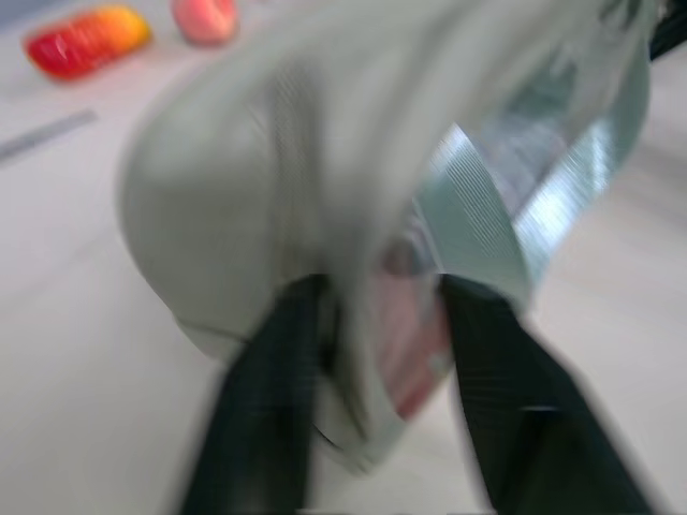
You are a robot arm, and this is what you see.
In this image, the depth of pixel (500, 229) is roughly 5 inches.
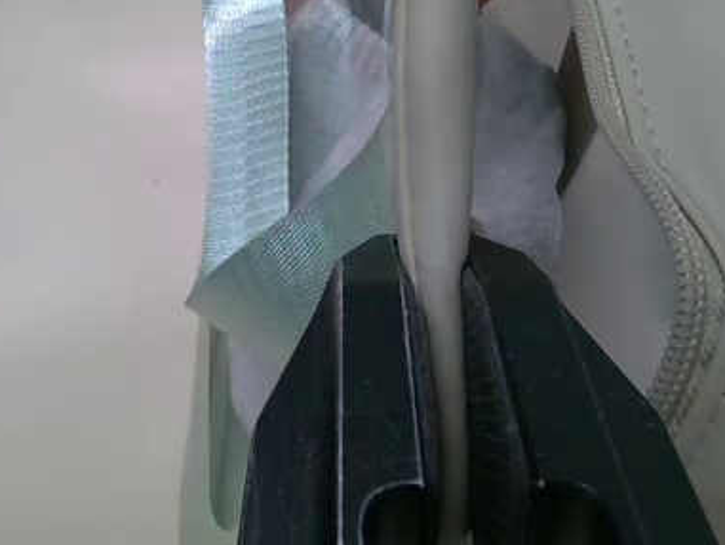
In this image, the depth of pixel (594, 345) is roughly 3 inches.
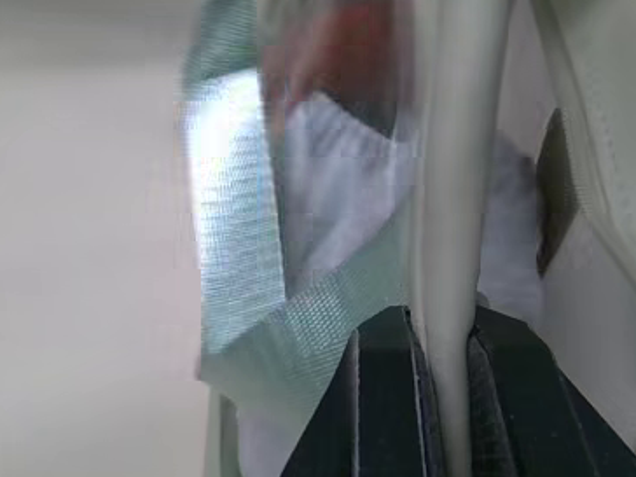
In this image, the depth of pixel (423, 346) is roughly 3 inches.
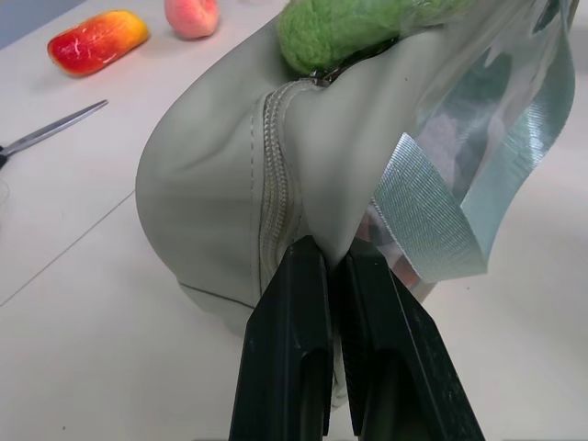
In this image, the depth of pixel (33, 149) is roughly 14 inches.
